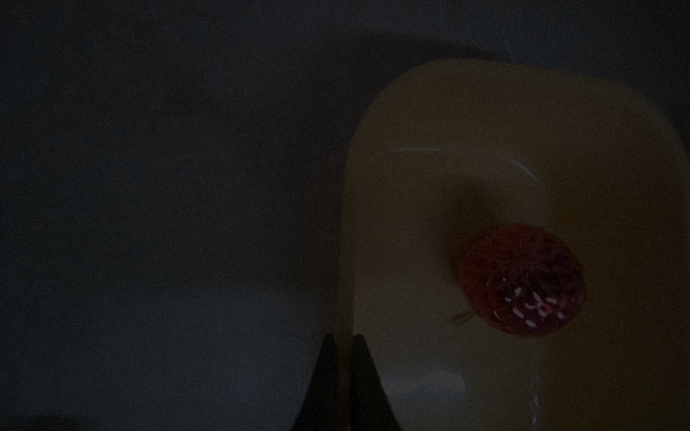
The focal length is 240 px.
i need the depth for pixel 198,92 144 mm
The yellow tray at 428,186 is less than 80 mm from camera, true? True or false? false
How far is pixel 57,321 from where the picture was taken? 130 mm
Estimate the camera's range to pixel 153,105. 140 mm
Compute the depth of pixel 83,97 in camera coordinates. 135 mm
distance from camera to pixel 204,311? 140 mm
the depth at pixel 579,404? 146 mm
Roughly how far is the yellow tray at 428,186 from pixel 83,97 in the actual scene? 207 mm
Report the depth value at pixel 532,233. 133 mm
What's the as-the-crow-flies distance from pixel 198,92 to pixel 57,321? 140 mm
